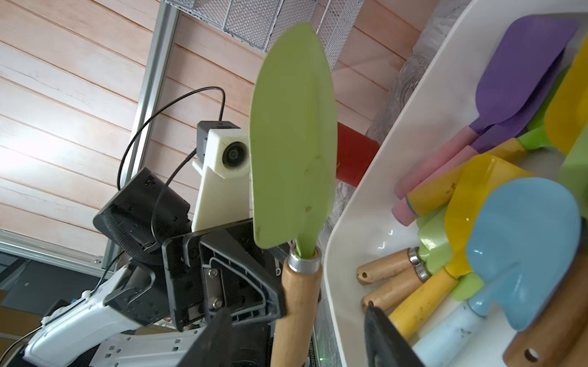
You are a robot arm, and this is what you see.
The depth at the point at [425, 342] is 208 mm.
The estimated depth of the point at [147, 157] from the camera is 587 mm.
Looking through the camera, the point at [24, 268] is about 701 mm away.
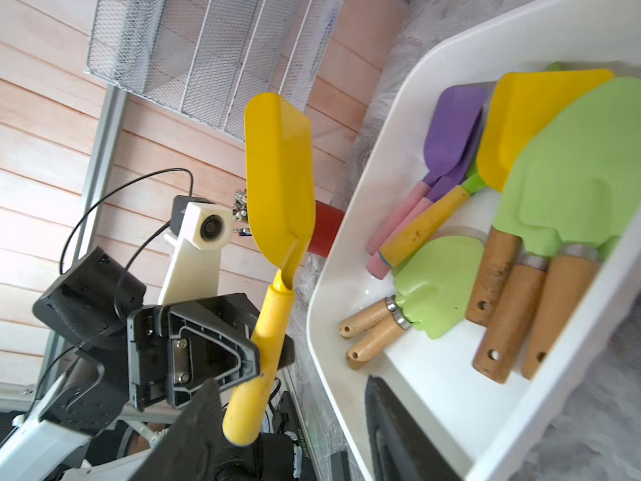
The depth at the point at [569, 366] is 147 mm.
The estimated depth of the point at [538, 6] from the camera is 216 mm.
Looking through the camera, the point at [356, 330] is about 353 mm away.
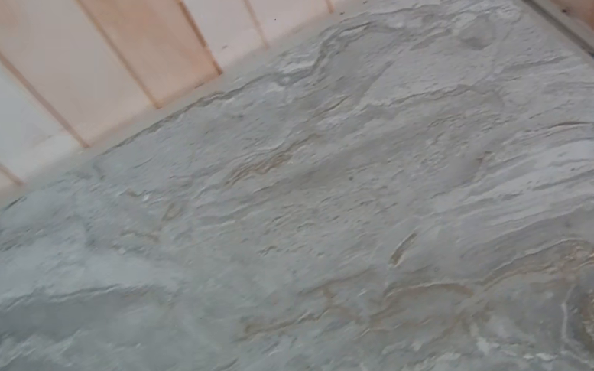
The depth at the point at [201, 221] is 388 mm.
The estimated depth of the point at [286, 203] from the camera is 370 mm.
Looking through the camera, the point at [484, 164] is about 327 mm away.
